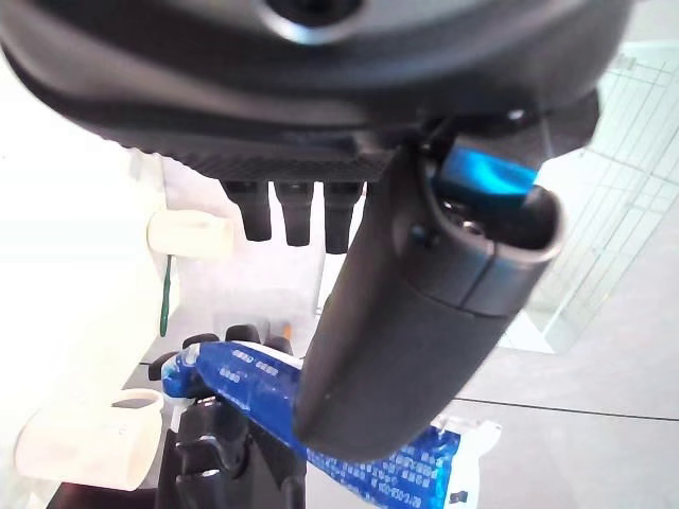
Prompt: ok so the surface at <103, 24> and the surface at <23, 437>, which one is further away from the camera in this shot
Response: the surface at <23, 437>

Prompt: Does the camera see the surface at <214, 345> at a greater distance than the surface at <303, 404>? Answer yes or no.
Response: yes

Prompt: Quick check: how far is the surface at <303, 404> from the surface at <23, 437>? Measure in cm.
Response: ~37.0 cm

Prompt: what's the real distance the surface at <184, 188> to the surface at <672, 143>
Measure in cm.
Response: ~85.2 cm

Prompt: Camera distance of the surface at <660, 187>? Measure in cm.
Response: ~58.0 cm

